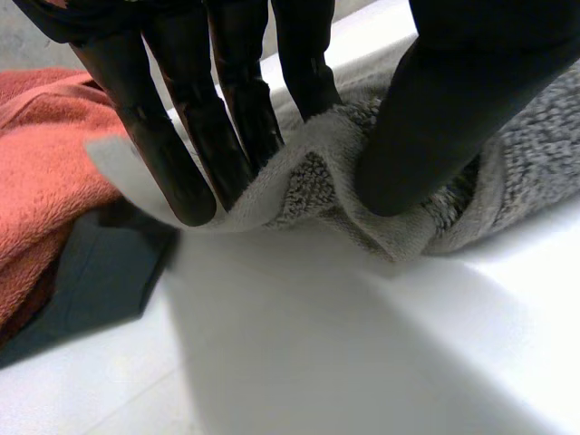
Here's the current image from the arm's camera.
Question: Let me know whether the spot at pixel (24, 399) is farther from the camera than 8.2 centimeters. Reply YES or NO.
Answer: YES

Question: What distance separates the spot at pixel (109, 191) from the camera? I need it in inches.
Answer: Depth: 8.1 inches.

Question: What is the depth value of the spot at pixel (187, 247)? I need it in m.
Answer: Approximately 0.174 meters.

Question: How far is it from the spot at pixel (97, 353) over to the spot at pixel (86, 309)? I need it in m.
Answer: Somewhere around 0.027 meters.

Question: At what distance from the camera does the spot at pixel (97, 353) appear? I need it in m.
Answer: 0.144 meters or so.

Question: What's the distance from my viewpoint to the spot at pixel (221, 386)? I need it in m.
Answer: Roughly 0.115 meters.

